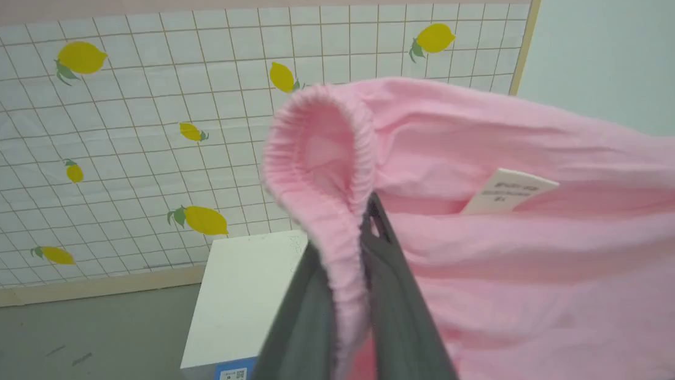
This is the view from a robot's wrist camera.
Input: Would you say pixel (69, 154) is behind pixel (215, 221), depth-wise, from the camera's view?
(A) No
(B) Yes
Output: (A) No
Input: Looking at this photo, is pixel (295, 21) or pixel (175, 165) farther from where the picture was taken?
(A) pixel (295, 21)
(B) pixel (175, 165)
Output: (B) pixel (175, 165)
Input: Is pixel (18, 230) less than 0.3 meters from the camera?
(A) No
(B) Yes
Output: (A) No
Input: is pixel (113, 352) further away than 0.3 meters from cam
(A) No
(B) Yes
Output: (B) Yes
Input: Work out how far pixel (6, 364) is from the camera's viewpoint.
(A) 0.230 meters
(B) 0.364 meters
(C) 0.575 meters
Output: (C) 0.575 meters
